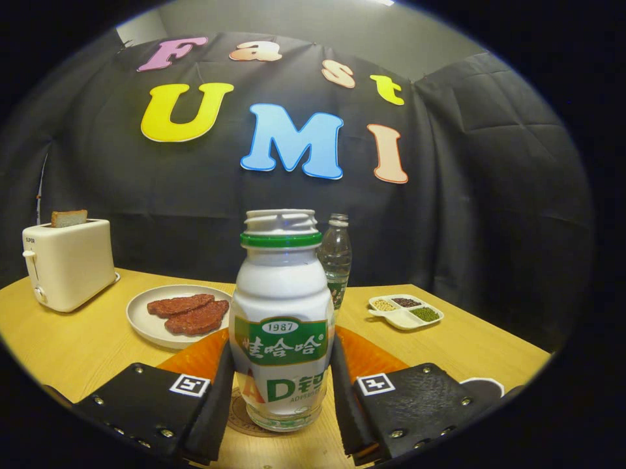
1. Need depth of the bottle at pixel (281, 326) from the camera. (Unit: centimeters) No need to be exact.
It's roughly 8cm from the lens.
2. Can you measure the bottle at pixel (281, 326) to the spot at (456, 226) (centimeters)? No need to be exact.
Looks like 97cm.
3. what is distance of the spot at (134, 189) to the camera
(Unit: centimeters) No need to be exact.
Somewhere near 46cm.
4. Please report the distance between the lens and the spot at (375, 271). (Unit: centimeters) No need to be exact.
The spot at (375, 271) sits about 81cm away.
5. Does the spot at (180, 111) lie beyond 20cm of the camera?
Yes
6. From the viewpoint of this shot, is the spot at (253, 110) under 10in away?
No
